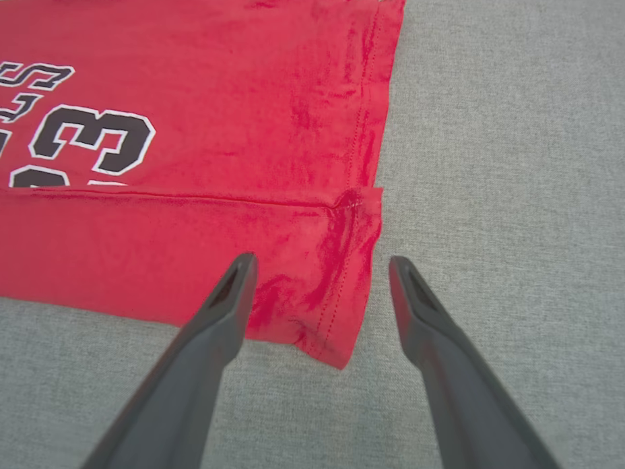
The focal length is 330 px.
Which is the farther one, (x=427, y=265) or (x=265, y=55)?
(x=265, y=55)

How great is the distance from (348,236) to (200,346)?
0.349ft

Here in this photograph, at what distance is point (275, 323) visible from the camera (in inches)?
6.32

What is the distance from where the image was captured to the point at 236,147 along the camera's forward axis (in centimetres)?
19.1

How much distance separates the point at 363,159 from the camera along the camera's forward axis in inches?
7.33

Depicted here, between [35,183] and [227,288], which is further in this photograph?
[35,183]

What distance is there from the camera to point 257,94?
0.20 m

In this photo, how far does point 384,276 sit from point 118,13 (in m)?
0.26

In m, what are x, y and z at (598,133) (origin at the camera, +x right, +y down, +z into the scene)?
(0.171, -0.061, 0.194)

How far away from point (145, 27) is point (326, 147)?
0.16m

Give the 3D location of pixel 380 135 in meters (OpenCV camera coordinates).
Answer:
(0.039, -0.057, 0.191)

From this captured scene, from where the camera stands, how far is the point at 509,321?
161 millimetres

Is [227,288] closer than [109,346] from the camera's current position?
Yes

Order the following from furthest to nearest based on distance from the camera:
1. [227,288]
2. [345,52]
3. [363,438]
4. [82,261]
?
[345,52], [82,261], [363,438], [227,288]

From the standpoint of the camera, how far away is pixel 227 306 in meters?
0.08

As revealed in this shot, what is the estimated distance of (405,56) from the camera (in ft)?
0.70

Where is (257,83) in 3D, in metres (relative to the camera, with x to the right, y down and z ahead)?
(-0.035, -0.095, 0.207)

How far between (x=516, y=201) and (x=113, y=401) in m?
0.23

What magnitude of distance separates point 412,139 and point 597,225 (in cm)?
10.8

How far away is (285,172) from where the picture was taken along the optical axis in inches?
7.28

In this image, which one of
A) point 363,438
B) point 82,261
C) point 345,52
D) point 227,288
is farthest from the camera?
point 345,52

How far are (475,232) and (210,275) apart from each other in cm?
13.9

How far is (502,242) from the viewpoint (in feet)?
0.56
